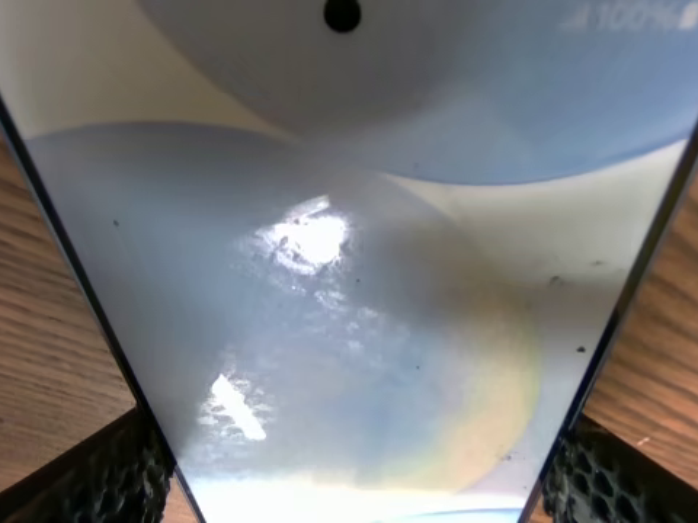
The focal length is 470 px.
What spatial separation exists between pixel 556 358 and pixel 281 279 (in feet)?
0.145

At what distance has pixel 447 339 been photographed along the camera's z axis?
0.233 ft

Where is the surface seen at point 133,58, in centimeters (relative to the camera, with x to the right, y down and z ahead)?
(-2.3, -2.2, 5.2)

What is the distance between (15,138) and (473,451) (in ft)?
0.278

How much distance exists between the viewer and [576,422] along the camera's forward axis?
0.265 feet

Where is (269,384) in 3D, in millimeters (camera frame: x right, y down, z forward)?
(-13, 20, 78)

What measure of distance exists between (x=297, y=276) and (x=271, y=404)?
27mm

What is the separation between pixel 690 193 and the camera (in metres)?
0.063

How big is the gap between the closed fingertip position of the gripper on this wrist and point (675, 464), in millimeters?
75

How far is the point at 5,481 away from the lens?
0.119 m

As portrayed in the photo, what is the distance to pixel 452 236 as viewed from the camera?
0.202ft

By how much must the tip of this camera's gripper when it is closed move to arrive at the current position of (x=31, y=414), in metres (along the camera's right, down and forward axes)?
(-0.069, -0.002, 0.006)

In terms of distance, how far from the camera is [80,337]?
8.5 centimetres

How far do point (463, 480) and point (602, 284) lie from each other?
48 millimetres

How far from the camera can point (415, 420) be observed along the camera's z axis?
0.266 feet

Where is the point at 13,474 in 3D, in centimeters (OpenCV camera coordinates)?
(-8.2, 5.2, 11.7)

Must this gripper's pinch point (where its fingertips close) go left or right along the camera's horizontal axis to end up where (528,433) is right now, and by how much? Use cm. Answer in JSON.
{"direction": "right", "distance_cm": 3.0}

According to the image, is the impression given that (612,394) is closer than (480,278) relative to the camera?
No

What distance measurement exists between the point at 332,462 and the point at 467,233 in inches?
2.11

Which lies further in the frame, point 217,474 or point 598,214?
point 217,474

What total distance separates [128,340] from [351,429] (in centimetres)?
4.0

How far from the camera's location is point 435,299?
0.221ft

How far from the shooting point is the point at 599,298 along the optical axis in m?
0.066

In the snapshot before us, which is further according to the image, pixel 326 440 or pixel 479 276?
pixel 326 440

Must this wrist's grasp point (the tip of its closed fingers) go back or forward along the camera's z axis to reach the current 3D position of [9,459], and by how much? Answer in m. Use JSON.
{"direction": "forward", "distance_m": 0.017}
